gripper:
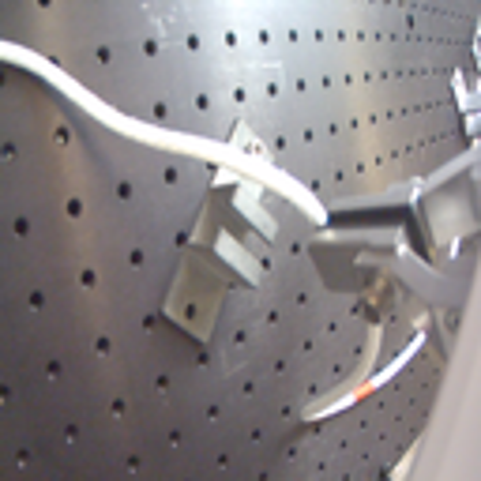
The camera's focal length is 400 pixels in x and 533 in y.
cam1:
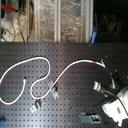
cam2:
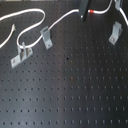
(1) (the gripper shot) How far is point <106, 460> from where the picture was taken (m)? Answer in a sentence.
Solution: It's about 0.173 m away.
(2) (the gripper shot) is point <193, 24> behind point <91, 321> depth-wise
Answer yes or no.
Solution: Yes
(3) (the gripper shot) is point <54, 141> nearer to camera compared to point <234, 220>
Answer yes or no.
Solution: Yes
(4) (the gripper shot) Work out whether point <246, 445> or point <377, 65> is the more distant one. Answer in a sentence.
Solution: Point <377, 65> lies farther out.
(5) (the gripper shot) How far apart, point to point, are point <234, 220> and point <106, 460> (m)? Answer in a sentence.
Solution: The distance is about 0.110 m.
